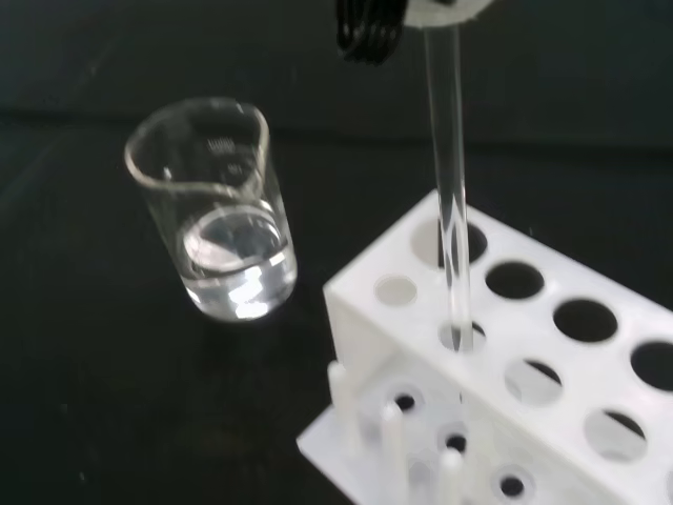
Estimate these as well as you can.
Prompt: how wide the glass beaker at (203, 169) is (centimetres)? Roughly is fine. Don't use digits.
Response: Six centimetres

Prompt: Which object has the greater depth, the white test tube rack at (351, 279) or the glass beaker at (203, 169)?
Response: The glass beaker

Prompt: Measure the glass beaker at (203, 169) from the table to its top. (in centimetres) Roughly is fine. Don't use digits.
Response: Ten centimetres

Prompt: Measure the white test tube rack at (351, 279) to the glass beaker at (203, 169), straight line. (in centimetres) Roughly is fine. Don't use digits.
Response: Fourteen centimetres

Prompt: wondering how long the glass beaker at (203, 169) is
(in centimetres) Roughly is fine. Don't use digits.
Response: Twelve centimetres

